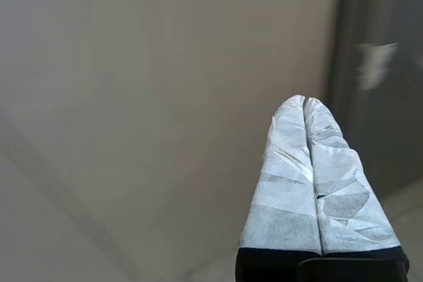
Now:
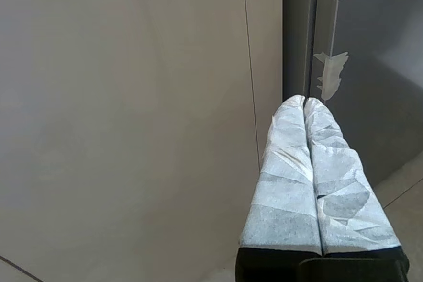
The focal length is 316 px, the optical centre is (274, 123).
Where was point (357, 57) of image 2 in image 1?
[398, 54]
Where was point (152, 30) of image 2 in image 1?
[210, 16]
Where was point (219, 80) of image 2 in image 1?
[263, 68]
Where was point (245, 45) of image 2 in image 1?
[291, 36]
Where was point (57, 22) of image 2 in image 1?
[132, 3]
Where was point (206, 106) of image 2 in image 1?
[249, 91]
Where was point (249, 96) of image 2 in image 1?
[289, 86]
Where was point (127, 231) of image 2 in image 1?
[165, 205]
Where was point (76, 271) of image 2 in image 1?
[118, 238]
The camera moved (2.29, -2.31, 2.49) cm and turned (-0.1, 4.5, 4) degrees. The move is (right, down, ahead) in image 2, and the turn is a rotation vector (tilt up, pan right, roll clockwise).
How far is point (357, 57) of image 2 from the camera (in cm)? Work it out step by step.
In image 1: (398, 54)
Lens distortion: small
Without the rotation = (398, 54) rotated by (0.1, -4.5, -4) degrees = (365, 48)
Shift in y = 48 − 57 = -9 px, too small to triangulate
Depth by eye ≈ 56.5 cm
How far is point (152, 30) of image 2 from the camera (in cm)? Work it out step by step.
In image 1: (210, 16)
Lens distortion: small
Without the rotation = (210, 16) rotated by (0.1, -4.5, -4) degrees = (176, 19)
Shift in x = 176 − 152 = 24 px
Pixels from centre = 176 − 274 = -98 px
Depth = (focal length × move right − pixels from centre × move ahead) / shift = (316 × 2.29 − (-98) × 2.49) / 24 = (723.64 − (-244.02)) / 24 = 967.66 / 24 = 40.3 cm
